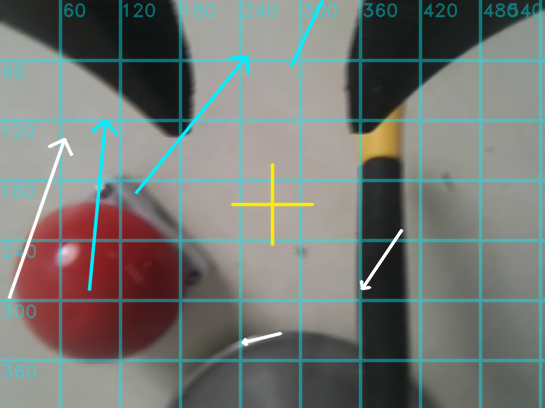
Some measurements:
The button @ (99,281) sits 21 cm from the camera.
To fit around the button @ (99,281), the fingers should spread 9 cm.
